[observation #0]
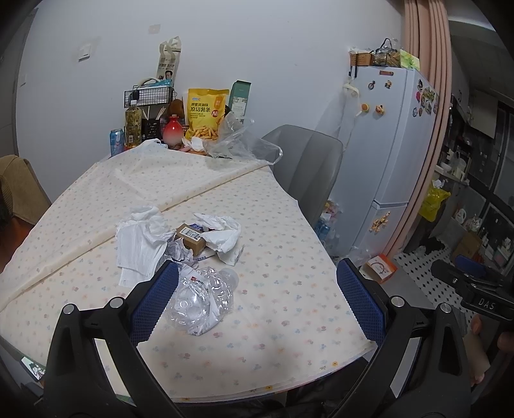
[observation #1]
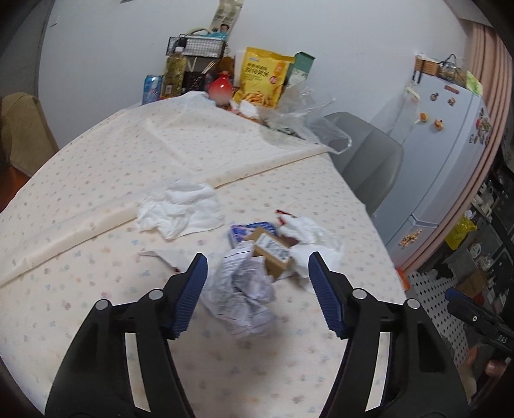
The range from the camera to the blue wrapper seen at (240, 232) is 22.1 centimeters.
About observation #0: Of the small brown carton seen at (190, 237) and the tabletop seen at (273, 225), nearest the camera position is the small brown carton.
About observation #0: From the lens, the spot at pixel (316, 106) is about 116.3 centimeters away.
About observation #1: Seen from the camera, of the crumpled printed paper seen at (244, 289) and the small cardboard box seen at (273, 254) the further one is the small cardboard box.
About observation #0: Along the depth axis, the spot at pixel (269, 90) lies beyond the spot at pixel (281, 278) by 74.4 centimeters.
